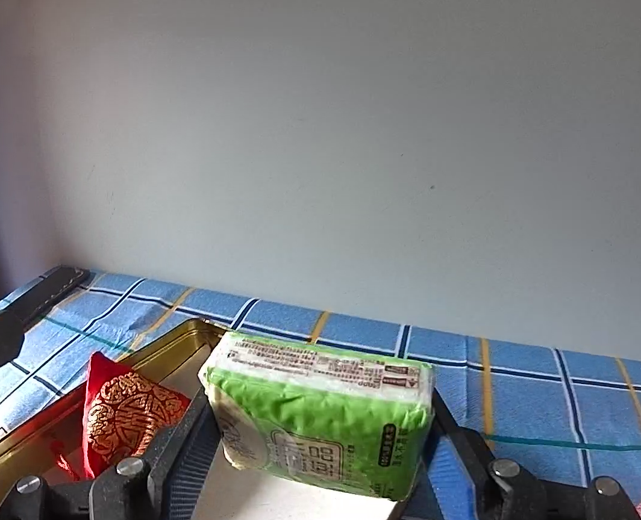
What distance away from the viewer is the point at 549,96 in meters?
0.233

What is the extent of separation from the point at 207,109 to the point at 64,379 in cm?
28.5

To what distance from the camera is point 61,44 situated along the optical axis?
1.111 feet

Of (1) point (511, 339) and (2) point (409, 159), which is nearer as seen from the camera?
(2) point (409, 159)

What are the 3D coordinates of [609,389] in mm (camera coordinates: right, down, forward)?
(264, 109, 243)

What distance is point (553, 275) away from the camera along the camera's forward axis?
0.285 meters

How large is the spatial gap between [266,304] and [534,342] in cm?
27.4

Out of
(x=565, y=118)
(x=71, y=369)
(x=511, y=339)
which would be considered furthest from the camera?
(x=511, y=339)

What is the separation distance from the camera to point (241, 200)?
1.159ft

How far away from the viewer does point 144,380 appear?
0.203 m

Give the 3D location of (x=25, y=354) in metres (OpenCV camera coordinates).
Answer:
(-0.310, 0.089, 0.287)

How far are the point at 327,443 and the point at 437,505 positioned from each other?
141 mm

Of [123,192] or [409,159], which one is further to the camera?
[123,192]

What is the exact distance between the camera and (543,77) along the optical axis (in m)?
0.229

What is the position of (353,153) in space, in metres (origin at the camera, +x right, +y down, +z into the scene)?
(0.028, -0.091, 0.305)

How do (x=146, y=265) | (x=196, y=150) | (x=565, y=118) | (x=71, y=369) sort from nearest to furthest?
(x=565, y=118) → (x=71, y=369) → (x=196, y=150) → (x=146, y=265)

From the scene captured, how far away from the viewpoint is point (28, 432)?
6.08 inches

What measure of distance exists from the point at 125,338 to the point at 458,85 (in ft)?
1.227

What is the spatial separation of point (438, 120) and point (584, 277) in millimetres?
191

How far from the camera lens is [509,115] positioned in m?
0.251

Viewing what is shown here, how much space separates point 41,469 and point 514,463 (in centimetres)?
26.3

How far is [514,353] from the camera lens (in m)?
0.300

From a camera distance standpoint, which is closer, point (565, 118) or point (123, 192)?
point (565, 118)
